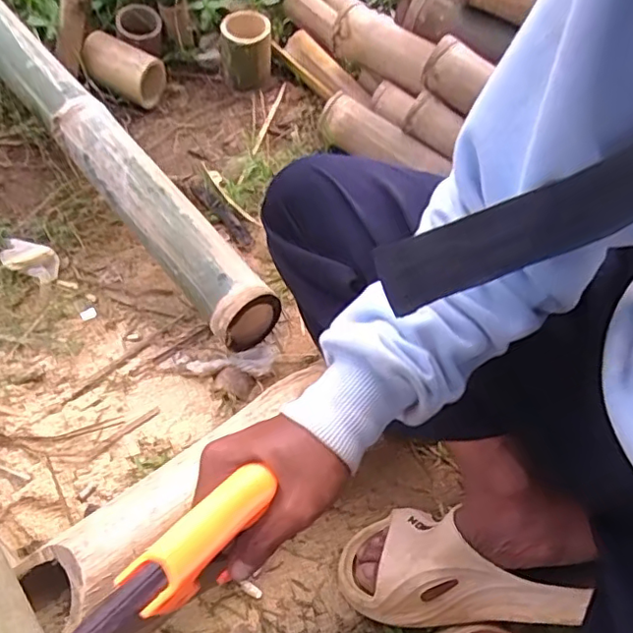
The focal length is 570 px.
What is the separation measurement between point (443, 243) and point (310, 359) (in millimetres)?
452

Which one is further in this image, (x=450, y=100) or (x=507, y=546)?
(x=450, y=100)

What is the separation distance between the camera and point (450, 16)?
90.7 cm

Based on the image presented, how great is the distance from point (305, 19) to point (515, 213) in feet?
3.012

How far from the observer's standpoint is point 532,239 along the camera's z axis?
0.931 feet

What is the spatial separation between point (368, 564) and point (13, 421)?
444mm

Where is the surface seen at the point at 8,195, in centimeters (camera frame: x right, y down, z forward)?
(-48.6, -18.5, 88.6)

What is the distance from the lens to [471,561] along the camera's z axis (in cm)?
49.5

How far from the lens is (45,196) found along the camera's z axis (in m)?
0.889

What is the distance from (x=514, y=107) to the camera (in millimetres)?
326

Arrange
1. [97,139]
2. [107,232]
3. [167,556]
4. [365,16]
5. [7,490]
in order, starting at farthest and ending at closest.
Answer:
[365,16] > [107,232] > [97,139] > [7,490] > [167,556]

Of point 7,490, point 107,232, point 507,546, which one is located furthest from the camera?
point 107,232

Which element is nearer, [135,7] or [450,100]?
[450,100]

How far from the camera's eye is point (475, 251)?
0.287 meters

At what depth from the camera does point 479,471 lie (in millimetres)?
507

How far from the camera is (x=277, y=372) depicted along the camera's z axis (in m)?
0.702

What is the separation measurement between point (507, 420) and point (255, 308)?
29.4 centimetres

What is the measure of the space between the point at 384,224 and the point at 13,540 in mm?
495

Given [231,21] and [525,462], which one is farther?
[231,21]

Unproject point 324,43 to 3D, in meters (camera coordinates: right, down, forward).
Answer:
(0.007, -0.448, 1.048)

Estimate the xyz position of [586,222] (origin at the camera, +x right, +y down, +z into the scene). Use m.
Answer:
(0.120, -0.039, 0.280)

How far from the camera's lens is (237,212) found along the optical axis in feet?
2.848

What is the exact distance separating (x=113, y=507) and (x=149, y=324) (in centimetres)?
34.4
